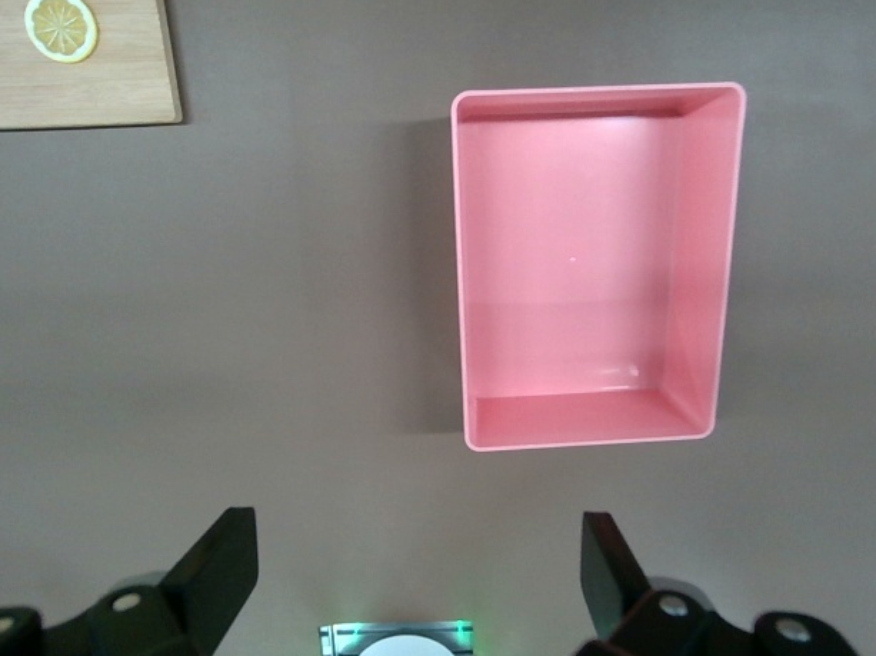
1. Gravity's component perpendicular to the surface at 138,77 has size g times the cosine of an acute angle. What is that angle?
2°.
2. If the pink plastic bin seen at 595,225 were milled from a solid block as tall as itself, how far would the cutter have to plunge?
9.5 cm.
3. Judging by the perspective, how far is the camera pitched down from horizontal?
73°.
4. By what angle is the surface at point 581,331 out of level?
0°.
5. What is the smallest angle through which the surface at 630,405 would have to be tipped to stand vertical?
2°.
